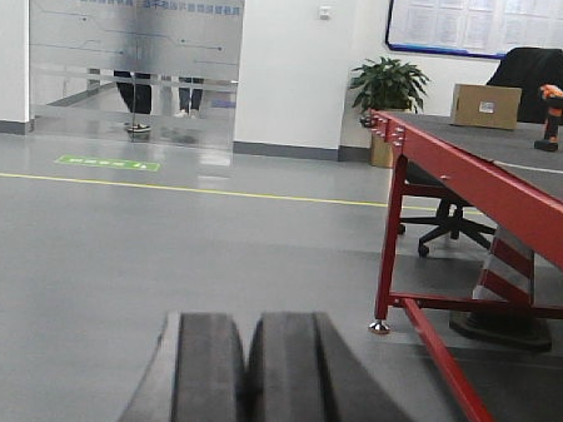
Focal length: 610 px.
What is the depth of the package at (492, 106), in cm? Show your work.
Actual size ≈ 23.2 cm
Opposite edges: (453, 103), (517, 109)
Apparent size = sqrt((517 - 453)^2 + (109 - 103)^2) = 64 px
Depth = focal length * actual size / apparent size = 610 * 23.2 / 64 = 221.1 cm
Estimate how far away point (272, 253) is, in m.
2.90
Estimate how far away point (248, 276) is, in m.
2.61
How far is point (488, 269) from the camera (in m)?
2.26
